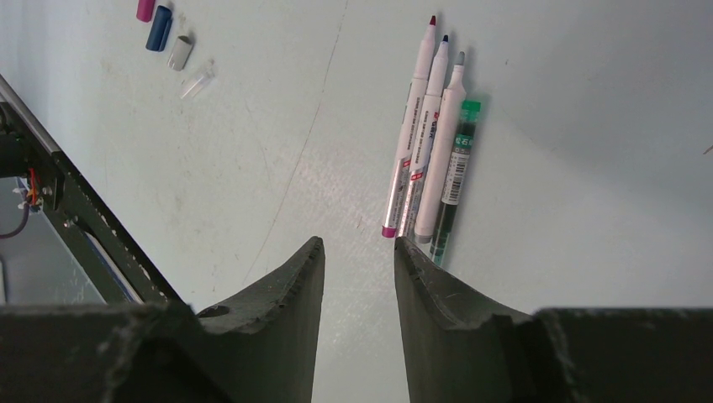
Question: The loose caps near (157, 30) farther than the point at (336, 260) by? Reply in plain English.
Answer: Roughly 0.046 meters.

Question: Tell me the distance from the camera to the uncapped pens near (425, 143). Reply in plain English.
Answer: About 0.210 meters.

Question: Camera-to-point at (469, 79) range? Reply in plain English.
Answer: About 0.200 meters.

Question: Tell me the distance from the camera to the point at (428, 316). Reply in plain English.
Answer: Close to 0.073 meters.

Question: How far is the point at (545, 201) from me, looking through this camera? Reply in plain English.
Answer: It's 0.192 meters away.

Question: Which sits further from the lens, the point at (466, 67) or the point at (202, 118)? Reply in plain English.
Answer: I'd go with the point at (202, 118).

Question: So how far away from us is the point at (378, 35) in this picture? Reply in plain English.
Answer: That's 0.223 meters.

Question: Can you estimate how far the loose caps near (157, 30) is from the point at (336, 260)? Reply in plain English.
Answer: Just about 0.262 meters.

